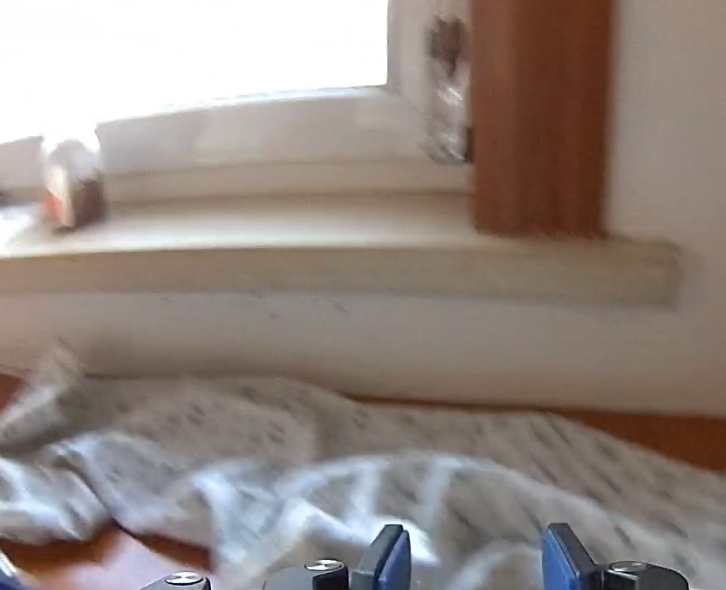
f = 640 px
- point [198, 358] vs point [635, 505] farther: Point [198, 358]
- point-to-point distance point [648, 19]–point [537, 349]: 8.0 in
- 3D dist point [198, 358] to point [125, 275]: 3.5 in
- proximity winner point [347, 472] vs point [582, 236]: Point [347, 472]
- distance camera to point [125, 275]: 15.1 in
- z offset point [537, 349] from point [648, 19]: 3.1 in
